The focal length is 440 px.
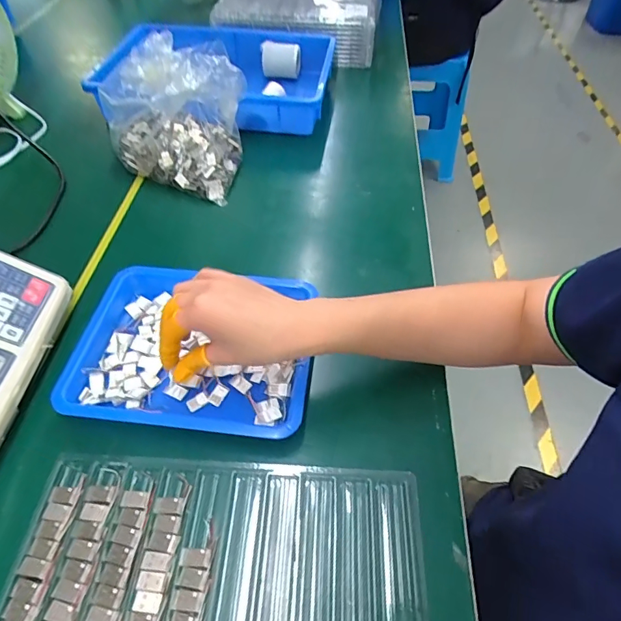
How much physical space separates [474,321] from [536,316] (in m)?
0.05

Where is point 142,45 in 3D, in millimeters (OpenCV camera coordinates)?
(-266, -420, 702)

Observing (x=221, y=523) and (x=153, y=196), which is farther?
(x=153, y=196)

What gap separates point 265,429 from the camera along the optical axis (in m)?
0.36

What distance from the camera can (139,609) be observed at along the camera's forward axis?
0.30m

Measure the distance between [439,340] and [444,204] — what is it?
1522 millimetres

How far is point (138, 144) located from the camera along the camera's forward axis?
62.2 centimetres

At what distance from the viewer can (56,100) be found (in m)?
1.02

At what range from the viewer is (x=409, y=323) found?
36.4 centimetres

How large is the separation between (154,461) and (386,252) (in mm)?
348

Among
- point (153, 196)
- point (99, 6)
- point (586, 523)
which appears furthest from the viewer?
point (99, 6)

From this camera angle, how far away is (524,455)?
119.5 cm

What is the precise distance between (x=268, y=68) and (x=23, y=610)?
32.87 inches

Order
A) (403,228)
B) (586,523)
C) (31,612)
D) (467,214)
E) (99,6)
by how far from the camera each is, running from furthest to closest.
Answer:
(467,214) → (99,6) → (403,228) → (31,612) → (586,523)

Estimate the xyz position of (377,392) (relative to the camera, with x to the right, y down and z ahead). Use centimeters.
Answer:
(6.6, 8.1, 43.6)

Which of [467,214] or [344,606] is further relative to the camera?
[467,214]

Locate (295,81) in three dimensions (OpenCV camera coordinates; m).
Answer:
(-0.028, -0.414, 0.797)

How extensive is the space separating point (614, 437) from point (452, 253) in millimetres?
1475

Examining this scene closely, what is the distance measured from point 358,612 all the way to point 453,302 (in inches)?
9.50

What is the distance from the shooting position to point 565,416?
1160 mm

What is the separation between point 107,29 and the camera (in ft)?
4.18

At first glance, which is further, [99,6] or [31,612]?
[99,6]

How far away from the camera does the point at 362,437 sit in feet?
1.33
